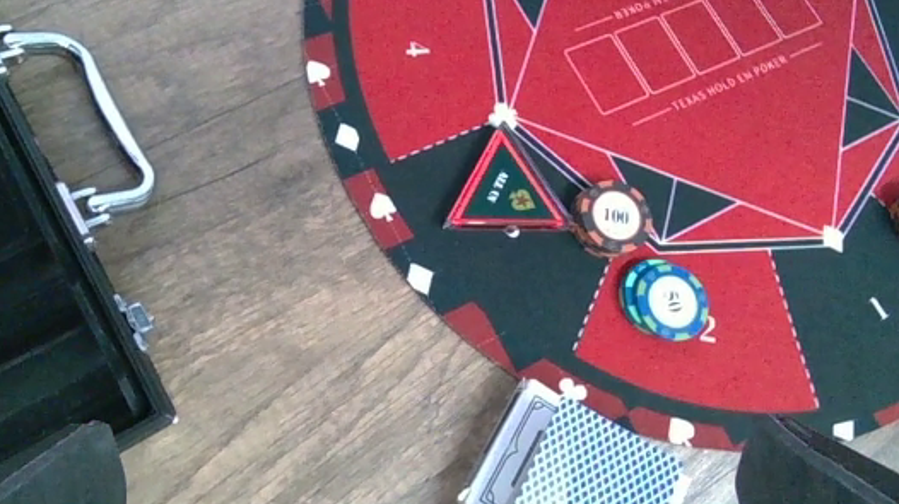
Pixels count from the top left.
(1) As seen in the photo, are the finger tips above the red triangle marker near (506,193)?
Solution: No
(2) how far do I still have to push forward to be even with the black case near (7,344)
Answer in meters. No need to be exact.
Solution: About 0.17 meters
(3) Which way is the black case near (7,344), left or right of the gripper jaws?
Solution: Left
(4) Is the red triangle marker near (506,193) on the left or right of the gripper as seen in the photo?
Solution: Right
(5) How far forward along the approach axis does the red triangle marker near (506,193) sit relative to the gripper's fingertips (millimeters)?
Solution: About 256 millimeters
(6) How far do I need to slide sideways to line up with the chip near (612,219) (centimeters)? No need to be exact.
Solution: 10 centimeters right
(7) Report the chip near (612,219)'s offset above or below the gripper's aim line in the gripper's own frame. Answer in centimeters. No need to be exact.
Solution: 8 centimeters down
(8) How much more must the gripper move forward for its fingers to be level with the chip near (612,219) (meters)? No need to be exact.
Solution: About 0.25 meters
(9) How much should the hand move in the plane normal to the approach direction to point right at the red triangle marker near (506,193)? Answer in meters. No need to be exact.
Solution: 0.04 meters right and 0.07 meters down
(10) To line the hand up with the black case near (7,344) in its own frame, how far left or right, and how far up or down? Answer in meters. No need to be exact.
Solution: 0.18 meters left and 0.10 meters down
